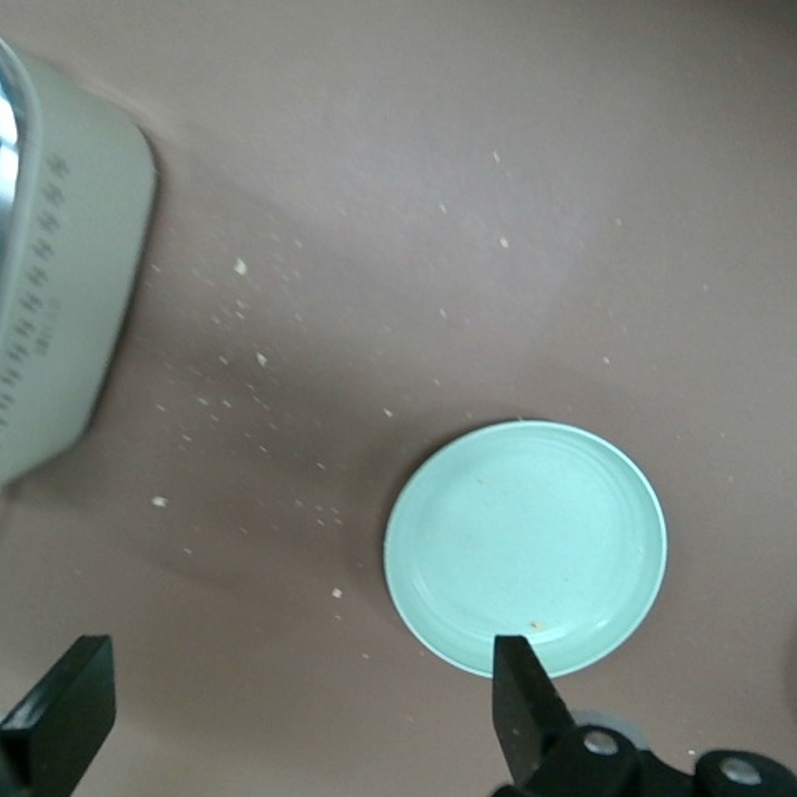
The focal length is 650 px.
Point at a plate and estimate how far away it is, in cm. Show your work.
Position in the image: (527, 530)
Opposite edges: (386, 548), (666, 548)
Span in the image = 666 - 386 = 280 px
True span: about 20.1 cm
Distance = focal length * true span / span in the image = 650 * 20.1 / 280 = 46.7 cm
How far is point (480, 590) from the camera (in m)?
0.481
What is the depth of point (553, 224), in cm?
43.1
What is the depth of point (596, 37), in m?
0.406
